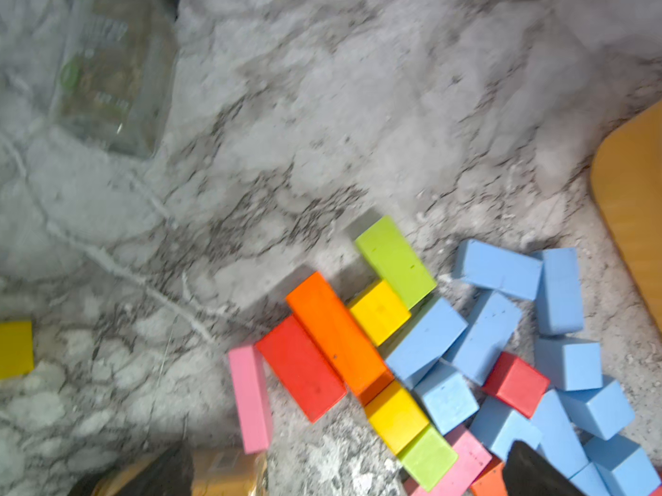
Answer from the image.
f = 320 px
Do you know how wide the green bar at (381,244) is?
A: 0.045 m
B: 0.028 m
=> B
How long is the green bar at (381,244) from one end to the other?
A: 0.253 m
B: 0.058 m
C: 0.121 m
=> B
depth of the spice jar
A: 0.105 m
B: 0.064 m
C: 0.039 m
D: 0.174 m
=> D
